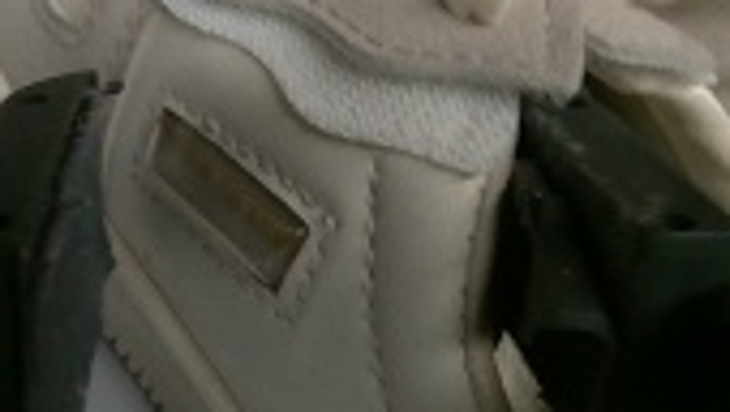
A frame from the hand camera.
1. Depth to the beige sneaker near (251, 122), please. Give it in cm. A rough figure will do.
9 cm
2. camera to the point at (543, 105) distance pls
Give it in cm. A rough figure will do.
9 cm
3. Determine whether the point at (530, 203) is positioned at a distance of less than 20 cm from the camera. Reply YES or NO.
YES
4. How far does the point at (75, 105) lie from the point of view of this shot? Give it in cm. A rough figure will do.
9 cm
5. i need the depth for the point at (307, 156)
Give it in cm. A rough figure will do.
9 cm
